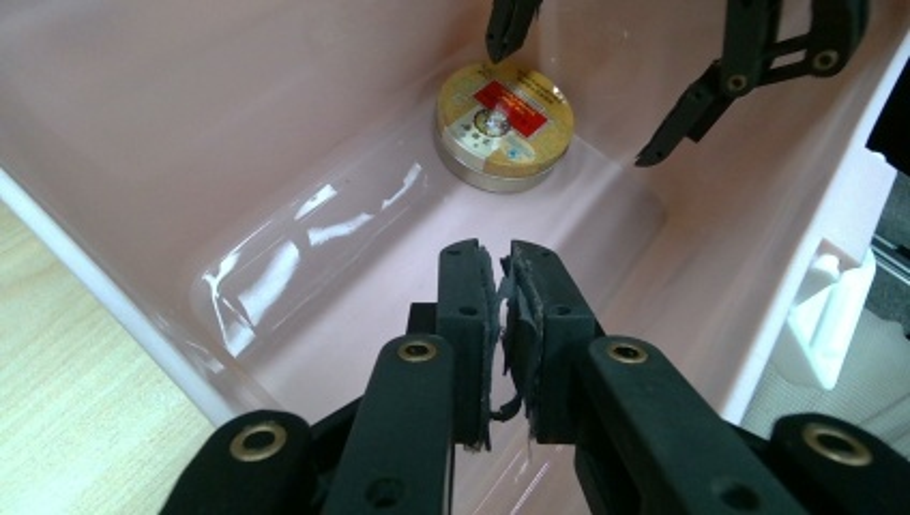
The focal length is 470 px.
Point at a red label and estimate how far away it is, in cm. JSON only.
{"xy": [494, 95], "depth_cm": 23.6}
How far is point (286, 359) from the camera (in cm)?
18.7
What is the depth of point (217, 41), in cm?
14.6
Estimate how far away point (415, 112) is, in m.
0.253
